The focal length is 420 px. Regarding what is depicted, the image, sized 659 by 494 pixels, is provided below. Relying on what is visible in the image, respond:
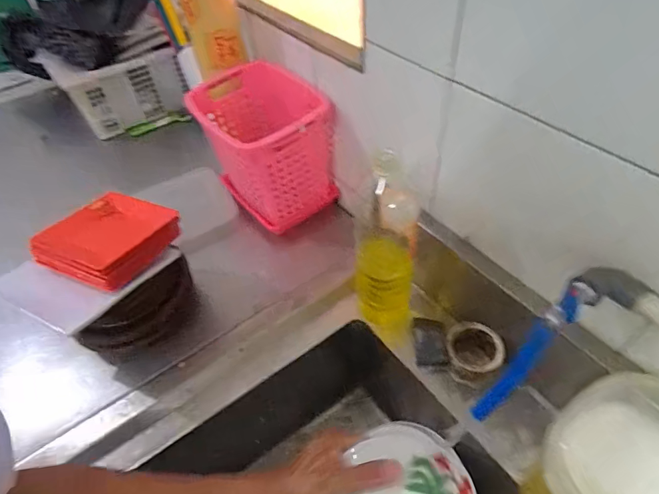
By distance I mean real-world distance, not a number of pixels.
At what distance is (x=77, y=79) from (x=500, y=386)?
1.09 m

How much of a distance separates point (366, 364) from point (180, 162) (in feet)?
2.82

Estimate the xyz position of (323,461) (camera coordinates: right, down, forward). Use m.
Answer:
(-0.005, 0.207, 0.408)

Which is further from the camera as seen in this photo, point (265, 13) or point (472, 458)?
point (265, 13)

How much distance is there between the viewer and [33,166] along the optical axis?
4.102 feet

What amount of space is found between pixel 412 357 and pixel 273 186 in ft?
1.23

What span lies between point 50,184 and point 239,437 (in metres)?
1.05

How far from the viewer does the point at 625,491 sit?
428 millimetres

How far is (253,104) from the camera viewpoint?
2.720ft

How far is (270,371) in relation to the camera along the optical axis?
2.156 feet

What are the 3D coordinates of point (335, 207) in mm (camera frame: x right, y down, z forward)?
(13, -81, 861)

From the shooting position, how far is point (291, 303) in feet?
2.39

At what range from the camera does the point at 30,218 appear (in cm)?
127.1

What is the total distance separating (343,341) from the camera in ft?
2.23

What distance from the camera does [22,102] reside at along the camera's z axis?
122.3 centimetres

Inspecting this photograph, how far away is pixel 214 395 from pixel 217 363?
4.7 centimetres

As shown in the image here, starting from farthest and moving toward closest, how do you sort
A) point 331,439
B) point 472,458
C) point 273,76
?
point 273,76 > point 472,458 > point 331,439

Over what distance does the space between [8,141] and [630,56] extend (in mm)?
1512

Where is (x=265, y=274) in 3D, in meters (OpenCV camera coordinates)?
(-0.131, 0.057, 0.868)

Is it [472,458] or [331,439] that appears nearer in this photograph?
[331,439]

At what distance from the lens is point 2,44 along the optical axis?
1.24 meters

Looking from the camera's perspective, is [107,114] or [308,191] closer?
[308,191]

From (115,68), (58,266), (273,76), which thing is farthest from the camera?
(115,68)
